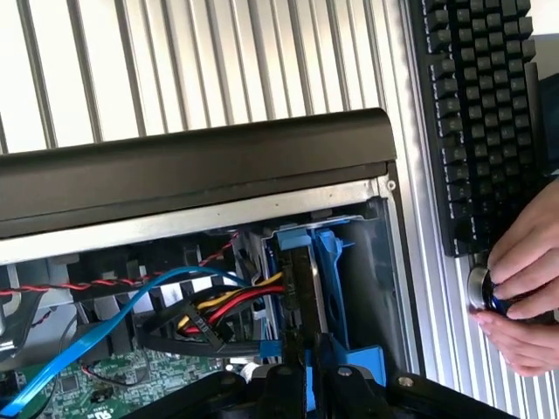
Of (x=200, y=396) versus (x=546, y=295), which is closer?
(x=200, y=396)

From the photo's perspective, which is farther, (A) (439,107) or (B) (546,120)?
(B) (546,120)

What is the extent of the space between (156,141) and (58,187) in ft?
0.15

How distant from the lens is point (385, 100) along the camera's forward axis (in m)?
0.36

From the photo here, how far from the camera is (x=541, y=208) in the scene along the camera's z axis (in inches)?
11.62

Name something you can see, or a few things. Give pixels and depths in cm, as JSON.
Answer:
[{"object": "disk", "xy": [306, 270], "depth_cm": 18.9}]

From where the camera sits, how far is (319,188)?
17.1 centimetres

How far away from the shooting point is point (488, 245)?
354 millimetres

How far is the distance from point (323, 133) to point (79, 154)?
0.11 m

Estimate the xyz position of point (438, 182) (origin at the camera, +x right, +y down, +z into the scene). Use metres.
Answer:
(0.168, -0.033, 0.359)

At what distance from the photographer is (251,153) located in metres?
0.16

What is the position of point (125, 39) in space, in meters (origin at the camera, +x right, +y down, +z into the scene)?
(-0.141, -0.160, 0.313)

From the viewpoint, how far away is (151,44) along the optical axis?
31.7 centimetres

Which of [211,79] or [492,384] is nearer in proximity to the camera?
[211,79]

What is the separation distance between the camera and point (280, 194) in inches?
6.62

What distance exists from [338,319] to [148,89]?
0.26m

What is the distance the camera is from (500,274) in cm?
31.5

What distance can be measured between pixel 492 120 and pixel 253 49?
0.25 meters
